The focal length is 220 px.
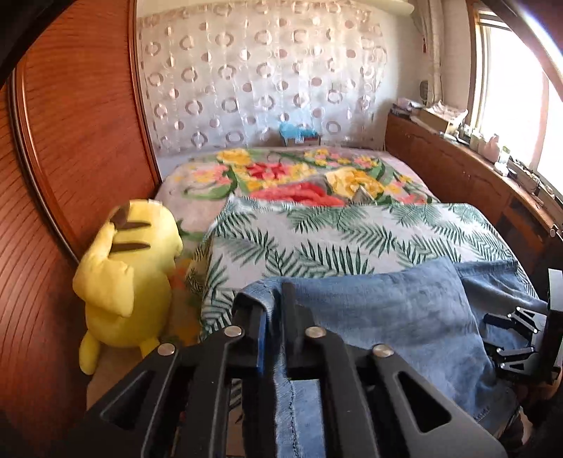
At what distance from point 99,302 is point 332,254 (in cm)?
39.5

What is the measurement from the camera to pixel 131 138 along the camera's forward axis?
68.8cm

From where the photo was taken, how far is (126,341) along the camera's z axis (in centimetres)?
32.0

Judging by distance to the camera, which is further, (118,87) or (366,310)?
(118,87)

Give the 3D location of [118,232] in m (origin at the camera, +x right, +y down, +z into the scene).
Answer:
(-0.356, -0.011, 0.397)

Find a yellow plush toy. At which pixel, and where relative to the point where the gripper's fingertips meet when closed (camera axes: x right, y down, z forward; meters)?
(131, 278), offset (-0.258, 0.038, 0.190)

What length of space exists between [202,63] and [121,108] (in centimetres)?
109.8

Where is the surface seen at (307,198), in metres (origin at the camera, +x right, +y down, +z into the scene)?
(0.119, -0.152, 0.823)

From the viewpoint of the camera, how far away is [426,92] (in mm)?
1363

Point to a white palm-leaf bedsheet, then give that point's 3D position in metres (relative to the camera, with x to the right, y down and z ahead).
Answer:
(316, 242), at (0.058, 0.008, 0.313)

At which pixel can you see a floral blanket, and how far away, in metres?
(282,173), 0.978 metres

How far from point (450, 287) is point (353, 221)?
0.199 metres

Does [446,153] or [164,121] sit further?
[164,121]

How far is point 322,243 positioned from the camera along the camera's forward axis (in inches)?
12.27

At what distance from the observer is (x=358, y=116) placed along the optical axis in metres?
1.686

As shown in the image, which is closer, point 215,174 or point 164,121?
point 215,174

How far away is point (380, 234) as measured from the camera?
32.4 cm

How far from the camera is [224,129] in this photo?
5.438 ft

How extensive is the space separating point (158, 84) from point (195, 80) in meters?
0.334

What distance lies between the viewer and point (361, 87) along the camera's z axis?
1.497 metres
